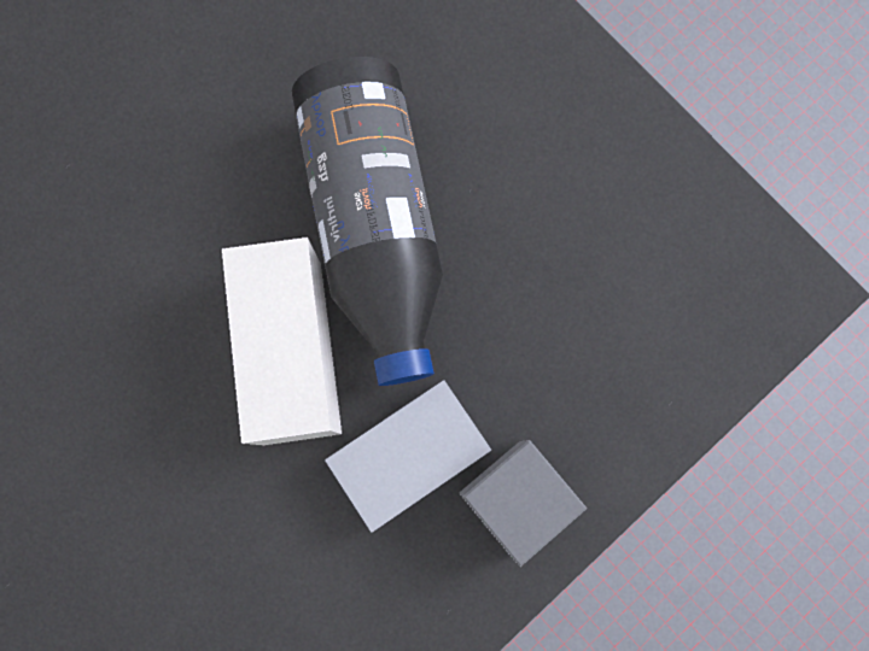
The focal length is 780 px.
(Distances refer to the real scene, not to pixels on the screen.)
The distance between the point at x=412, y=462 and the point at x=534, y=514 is 7.0cm.
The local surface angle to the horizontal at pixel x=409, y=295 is 37 deg.
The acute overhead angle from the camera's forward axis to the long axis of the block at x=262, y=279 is 13 deg.
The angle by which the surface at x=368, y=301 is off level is 38 deg.
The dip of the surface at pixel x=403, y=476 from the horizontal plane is 0 deg.
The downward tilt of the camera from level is 80 deg.
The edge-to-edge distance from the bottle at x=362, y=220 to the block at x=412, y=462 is 0.6cm.
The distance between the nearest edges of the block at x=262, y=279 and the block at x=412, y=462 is 0.9cm.
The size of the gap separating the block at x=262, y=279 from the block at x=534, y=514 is 7.3cm.
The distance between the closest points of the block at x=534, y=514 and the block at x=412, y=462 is 0.7cm.
